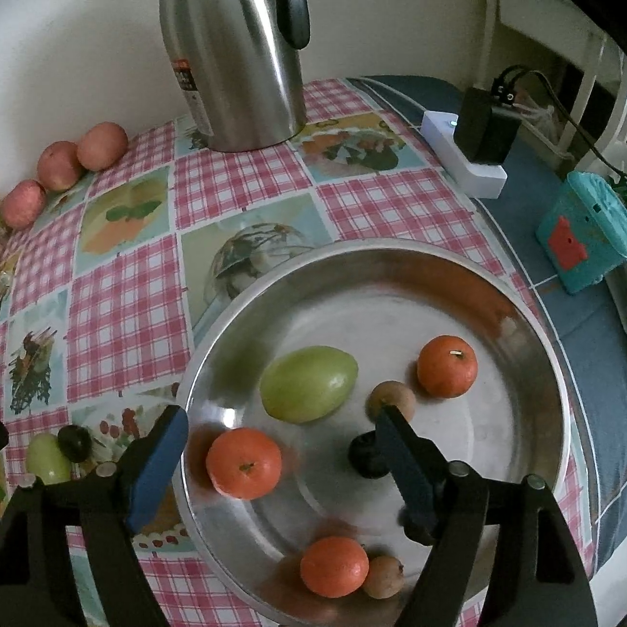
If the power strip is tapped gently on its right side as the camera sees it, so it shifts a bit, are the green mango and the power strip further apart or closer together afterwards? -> closer together
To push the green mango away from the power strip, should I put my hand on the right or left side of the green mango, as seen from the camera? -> right
